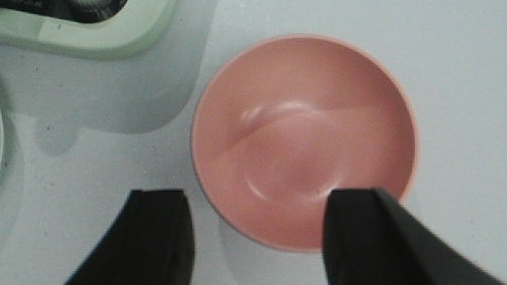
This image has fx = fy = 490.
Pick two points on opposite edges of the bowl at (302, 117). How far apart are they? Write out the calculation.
True size ~ 14.3 cm
Edges: (207, 198), (393, 78)
Size in the image = sqrt((393 - 207)**2 + (198 - 78)**2) = 221 px
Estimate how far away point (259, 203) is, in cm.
32.5
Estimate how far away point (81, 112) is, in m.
0.366
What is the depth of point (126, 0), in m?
0.327
